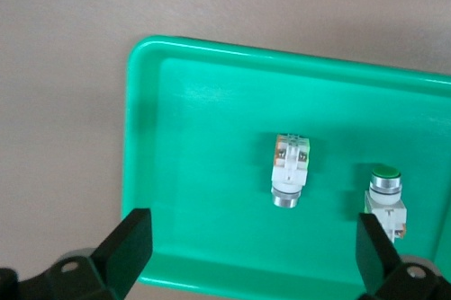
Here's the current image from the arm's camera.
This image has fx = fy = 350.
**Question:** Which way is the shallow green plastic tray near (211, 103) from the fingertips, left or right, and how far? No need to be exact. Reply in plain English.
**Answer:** The left/right displacement of the shallow green plastic tray relative to the tool tip is 5 centimeters to the left.

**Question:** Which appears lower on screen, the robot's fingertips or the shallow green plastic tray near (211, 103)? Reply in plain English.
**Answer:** In the image, the robot's fingertips appear lower than the shallow green plastic tray near (211, 103).

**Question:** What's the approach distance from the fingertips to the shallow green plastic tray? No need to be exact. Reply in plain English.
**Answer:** The gripper's remaining advance to be level with the shallow green plastic tray is 17 centimeters.

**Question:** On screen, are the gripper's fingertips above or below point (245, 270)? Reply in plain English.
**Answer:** The gripper's fingertips appear above point (245, 270) in the picture.

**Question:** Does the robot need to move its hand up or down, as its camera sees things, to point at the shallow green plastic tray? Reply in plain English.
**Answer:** In the camera picture, the vertical way to aim at the shallow green plastic tray is up.

